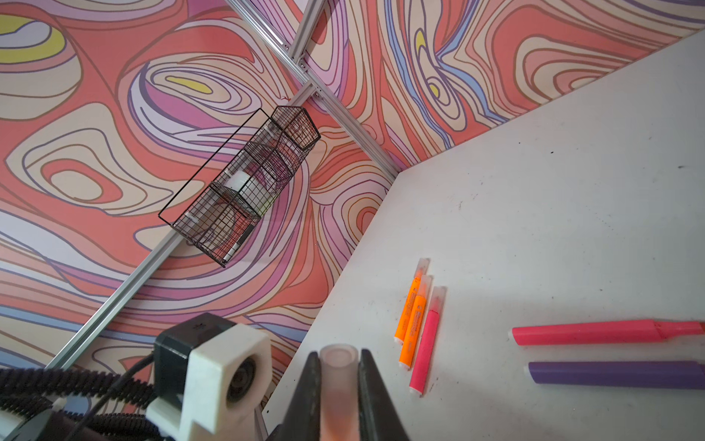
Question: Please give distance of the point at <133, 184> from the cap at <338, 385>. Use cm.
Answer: About 67.0 centimetres apart.

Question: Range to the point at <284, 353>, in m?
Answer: Estimated at 0.631 metres.

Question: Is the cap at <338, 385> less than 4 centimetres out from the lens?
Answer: No.

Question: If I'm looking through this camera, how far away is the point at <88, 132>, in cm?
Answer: Roughly 49.6 centimetres from the viewpoint.

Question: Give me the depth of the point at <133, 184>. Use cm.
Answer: Roughly 52.4 centimetres.

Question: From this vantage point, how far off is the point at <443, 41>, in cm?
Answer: Roughly 52.8 centimetres.

